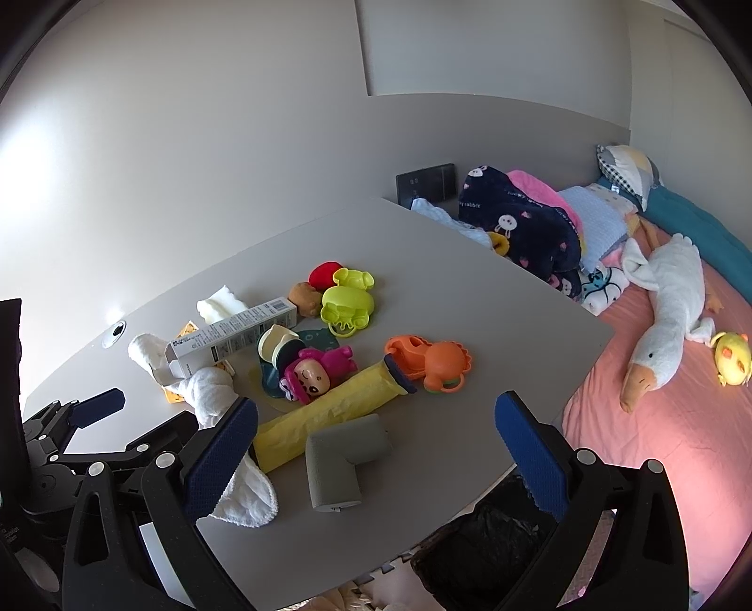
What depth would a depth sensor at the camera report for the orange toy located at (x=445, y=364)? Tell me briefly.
It's 23 cm away.
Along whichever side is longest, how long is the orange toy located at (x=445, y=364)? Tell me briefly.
About 7 cm, I think.
